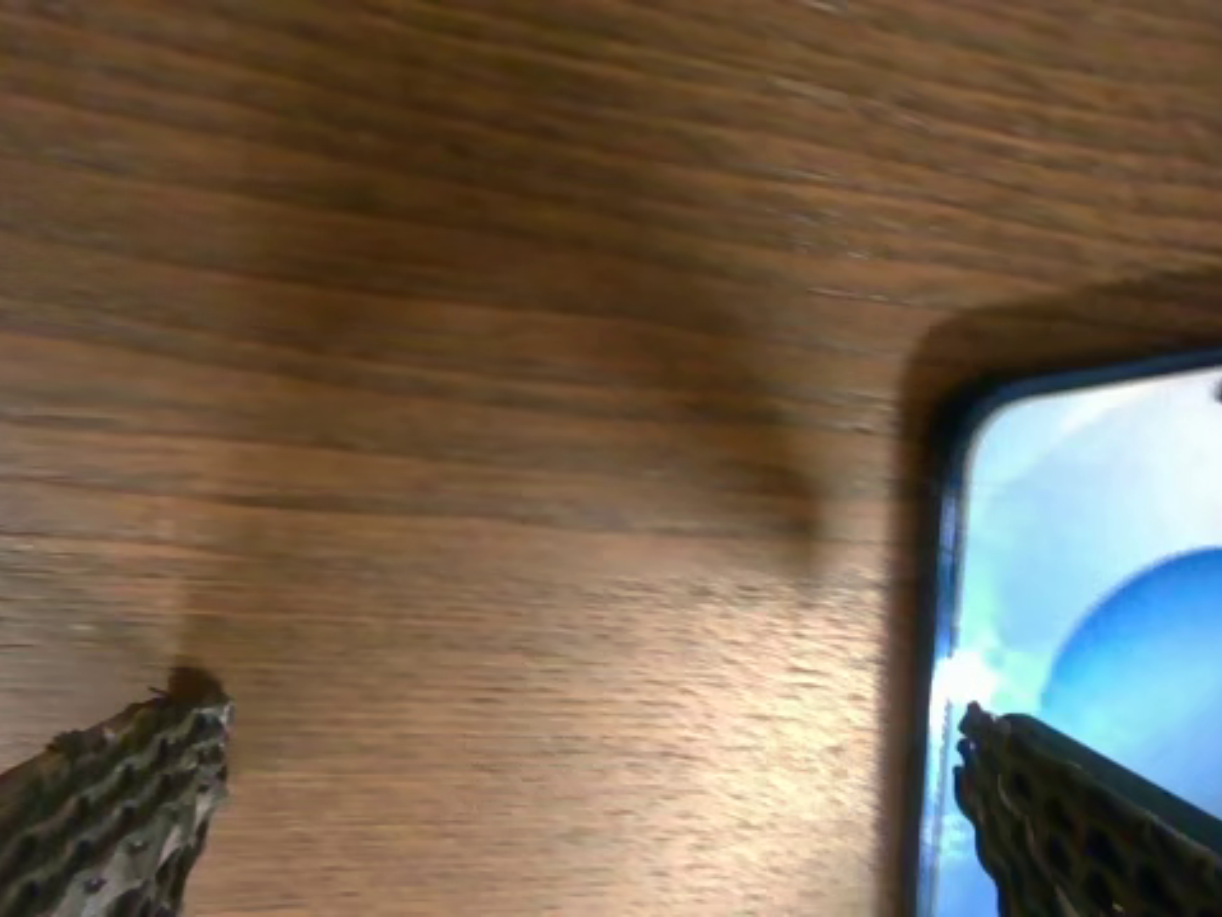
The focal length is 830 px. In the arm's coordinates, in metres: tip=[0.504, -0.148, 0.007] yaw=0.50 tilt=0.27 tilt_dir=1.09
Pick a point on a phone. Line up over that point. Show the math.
Phone: pixel (1177, 508)
Spot straight below the gripper: (572, 681)
Offset right in the image ≈ 0.081 m
Offset up in the image ≈ 0.022 m
Image right, in the arm's axes = (cos(yaw), sin(yaw)) = (cos(0.50), sin(0.50)) = (0.878, 0.479)
Image up, in the arm's axes = (-sin(yaw), cos(yaw)) = (-0.479, 0.878)
Move = offset right × image right + offset up × image up = 0.081 × (0.878, 0.479) + 0.022 × (-0.479, 0.878) = (0.061, 0.058) m
Goal = tip + move = (0.504, -0.148) + (0.061, 0.058) = (0.565, -0.090) m
Distance to move = √(0.061² + 0.058²) = 0.084 m
Lined up before moving (within 0.02 m)? 0.084 ≥ 0.02, so no
